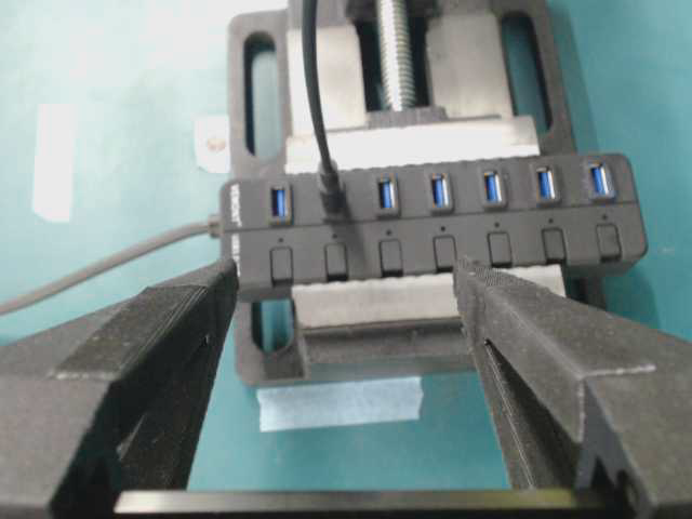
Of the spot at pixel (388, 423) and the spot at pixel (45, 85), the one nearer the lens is the spot at pixel (388, 423).
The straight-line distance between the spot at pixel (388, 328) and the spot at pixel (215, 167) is 13.1 centimeters.
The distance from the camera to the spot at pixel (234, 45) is 34.7 centimeters.
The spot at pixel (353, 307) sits 25.8 centimeters from the camera.
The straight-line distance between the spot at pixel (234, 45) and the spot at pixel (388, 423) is 19.6 centimeters.
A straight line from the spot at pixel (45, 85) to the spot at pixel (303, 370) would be 19.7 centimeters long.
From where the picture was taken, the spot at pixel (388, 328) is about 25.8 centimeters away.
